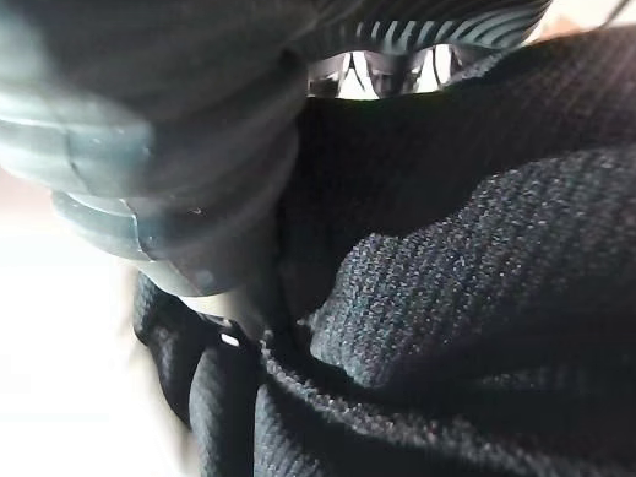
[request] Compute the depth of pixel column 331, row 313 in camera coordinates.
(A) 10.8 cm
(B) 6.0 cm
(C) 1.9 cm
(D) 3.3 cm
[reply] (B)
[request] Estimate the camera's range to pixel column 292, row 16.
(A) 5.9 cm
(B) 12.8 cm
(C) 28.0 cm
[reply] (A)
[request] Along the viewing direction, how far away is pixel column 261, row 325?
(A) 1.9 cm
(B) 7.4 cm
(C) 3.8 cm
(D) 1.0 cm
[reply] (B)
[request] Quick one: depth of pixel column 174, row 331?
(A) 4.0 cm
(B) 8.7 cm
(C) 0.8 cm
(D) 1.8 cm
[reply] (B)
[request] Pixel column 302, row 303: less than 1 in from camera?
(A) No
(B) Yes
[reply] (A)
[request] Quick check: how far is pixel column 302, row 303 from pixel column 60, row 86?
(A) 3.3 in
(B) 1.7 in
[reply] (B)
